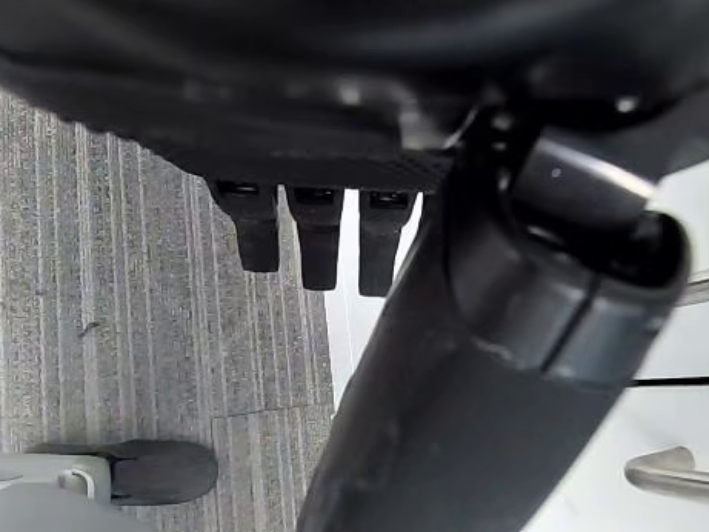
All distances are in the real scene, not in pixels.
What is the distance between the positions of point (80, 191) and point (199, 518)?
41.4 centimetres

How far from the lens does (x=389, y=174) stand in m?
0.082

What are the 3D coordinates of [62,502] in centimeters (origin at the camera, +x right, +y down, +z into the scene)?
(-14.3, 11.6, 23.6)

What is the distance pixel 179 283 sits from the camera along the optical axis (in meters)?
0.594

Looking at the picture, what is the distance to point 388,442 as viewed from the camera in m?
0.061

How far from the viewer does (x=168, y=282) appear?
591 millimetres

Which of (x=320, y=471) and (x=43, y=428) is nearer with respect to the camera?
(x=320, y=471)

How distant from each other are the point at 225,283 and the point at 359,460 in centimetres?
56.6

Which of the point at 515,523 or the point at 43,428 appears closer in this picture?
the point at 515,523

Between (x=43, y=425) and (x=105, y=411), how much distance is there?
0.061 m

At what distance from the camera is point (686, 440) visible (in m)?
0.145

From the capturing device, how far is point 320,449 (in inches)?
23.67

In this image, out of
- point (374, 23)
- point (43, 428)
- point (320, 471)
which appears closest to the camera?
point (374, 23)

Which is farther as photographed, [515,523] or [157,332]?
[157,332]

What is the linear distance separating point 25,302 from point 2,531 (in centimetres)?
43.5

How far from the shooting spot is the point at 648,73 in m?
0.048

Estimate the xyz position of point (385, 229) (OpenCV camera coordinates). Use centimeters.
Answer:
(0.9, -1.0, 12.9)

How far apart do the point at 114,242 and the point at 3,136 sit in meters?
0.174

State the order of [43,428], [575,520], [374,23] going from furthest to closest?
[43,428]
[575,520]
[374,23]

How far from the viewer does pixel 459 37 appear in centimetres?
4.8

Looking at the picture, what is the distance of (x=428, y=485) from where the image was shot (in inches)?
2.45

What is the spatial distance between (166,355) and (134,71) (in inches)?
22.60

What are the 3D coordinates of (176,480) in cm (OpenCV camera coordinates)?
(-20.2, 24.5, 53.9)
